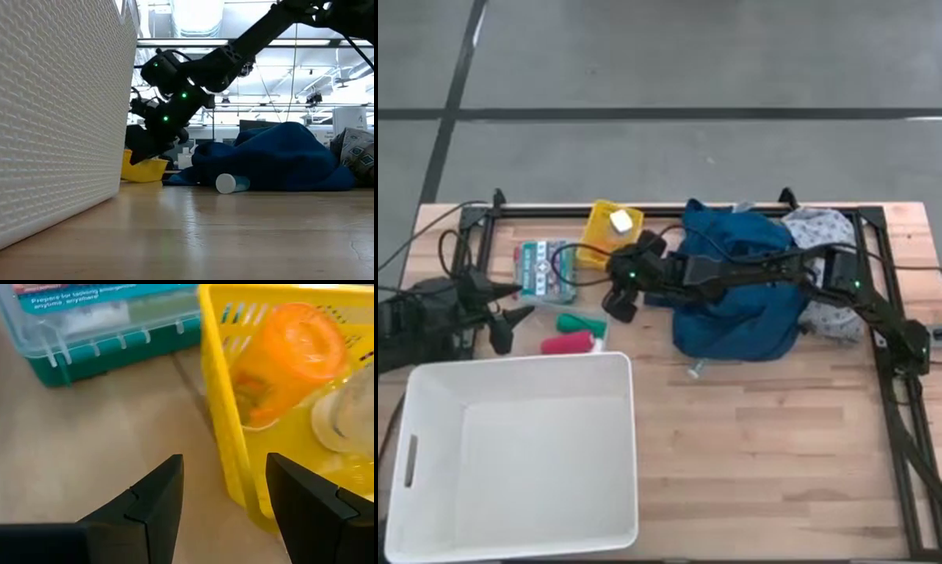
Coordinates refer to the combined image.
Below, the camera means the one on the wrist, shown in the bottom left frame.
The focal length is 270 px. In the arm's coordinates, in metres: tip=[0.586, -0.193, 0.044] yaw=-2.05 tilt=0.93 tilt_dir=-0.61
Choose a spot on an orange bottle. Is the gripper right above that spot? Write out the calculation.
Orange bottle: at (289, 352)
Spot straight below the gripper: (230, 470)
Offset right in the image ≈ 0.022 m
Offset up in the image ≈ 0.046 m
Image right, in the arm's axes = (cos(yaw), sin(yaw)) = (cos(-2.05), sin(-2.05)) = (-0.461, -0.887)
Image up, in the arm's axes = (-sin(yaw), cos(yaw)) = (0.887, -0.461)
Move = offset right · image right + offset up · image up = 0.022 · (-0.461, -0.887) + 0.046 · (0.887, -0.461) = (0.031, -0.041) m
Target = tip + move = (0.586, -0.193) + (0.031, -0.041) = (0.617, -0.234) m
Distance to move = √(0.031² + (-0.041)²) = 0.051 m
Lined up (within 0.02 m)? 0.051 ≥ 0.02, so no
